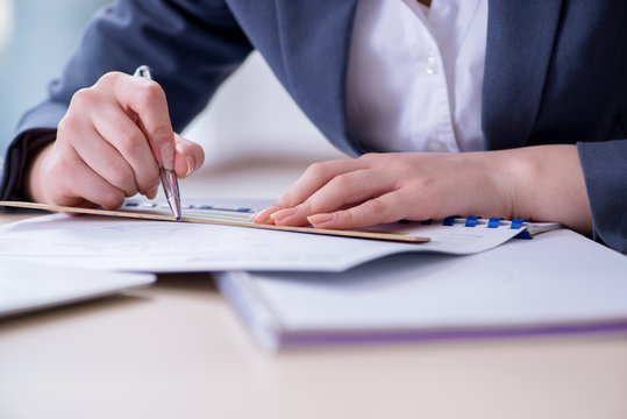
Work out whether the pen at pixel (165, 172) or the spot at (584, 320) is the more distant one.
Looks like the pen at pixel (165, 172).
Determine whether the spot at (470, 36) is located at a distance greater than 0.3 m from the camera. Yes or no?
Yes
